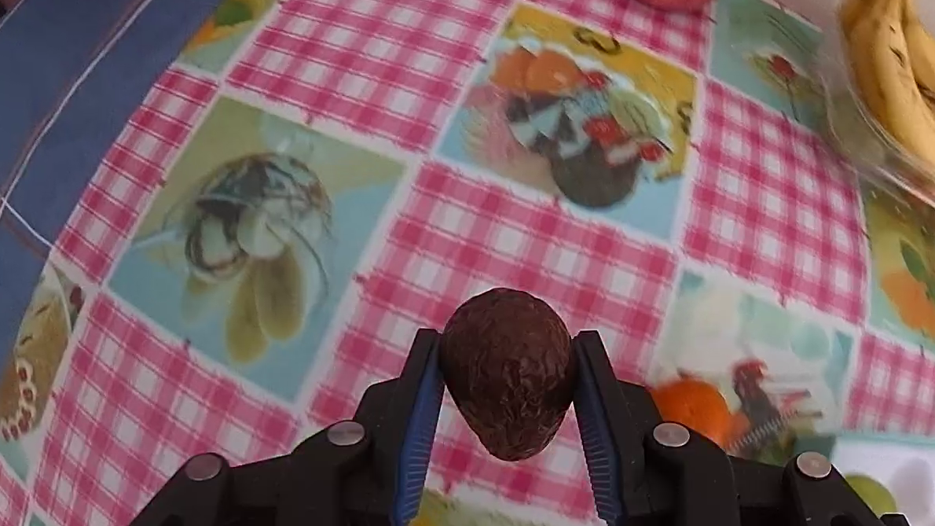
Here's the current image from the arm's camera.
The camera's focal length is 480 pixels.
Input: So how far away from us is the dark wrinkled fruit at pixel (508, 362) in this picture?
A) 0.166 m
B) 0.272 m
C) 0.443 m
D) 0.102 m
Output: D)
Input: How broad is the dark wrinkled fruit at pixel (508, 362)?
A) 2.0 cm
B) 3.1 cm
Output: B)
